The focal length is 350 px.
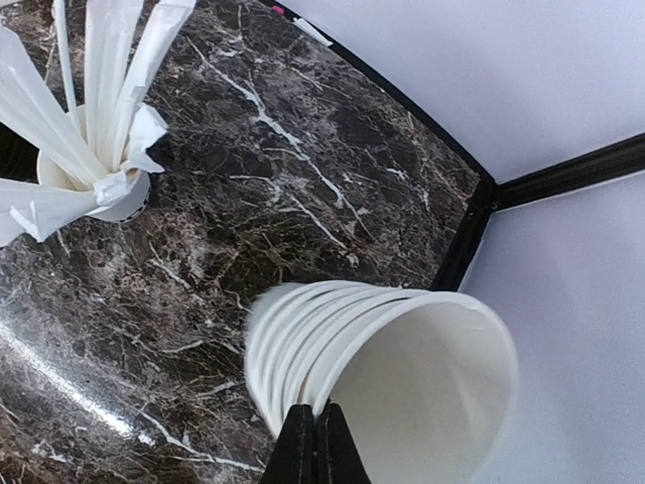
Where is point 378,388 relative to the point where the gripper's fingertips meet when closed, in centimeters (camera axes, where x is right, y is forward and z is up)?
(3.4, 7.8, -2.6)

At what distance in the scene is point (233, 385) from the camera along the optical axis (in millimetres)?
323

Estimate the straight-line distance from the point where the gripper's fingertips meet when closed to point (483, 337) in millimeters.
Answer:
74

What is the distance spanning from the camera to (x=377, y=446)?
14.5 centimetres

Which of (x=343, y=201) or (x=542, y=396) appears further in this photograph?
(x=343, y=201)

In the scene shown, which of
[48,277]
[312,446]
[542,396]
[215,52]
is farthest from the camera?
[215,52]

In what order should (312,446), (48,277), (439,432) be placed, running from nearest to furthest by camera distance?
(312,446)
(439,432)
(48,277)

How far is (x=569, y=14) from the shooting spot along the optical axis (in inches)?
8.68

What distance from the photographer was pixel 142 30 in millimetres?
336

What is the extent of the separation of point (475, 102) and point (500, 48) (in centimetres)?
9.4

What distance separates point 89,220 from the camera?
299mm

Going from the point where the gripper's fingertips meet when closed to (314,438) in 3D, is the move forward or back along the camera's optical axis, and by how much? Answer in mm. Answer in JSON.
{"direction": "back", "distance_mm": 18}

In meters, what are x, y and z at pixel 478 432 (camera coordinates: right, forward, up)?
(0.070, 0.121, -0.081)

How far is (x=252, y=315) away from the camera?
1.111ft

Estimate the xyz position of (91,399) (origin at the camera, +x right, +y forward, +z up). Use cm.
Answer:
(-22.5, 27.6, -15.9)

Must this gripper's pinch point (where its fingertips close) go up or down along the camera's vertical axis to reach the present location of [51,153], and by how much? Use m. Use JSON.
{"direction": "up", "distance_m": 0.109}

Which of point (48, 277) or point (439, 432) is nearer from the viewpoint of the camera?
point (439, 432)

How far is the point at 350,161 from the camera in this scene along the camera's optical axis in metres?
0.393

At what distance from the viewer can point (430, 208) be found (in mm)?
419

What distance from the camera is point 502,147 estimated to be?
0.429 metres

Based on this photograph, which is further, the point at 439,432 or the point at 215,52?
the point at 215,52

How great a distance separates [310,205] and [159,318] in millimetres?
196

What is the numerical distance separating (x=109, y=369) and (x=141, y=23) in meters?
0.403

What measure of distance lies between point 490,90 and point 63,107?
0.508 meters

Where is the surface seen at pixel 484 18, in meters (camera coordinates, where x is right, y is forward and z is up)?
(0.185, 0.288, 0.242)

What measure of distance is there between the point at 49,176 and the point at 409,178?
383mm

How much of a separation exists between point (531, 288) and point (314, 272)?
0.258 meters
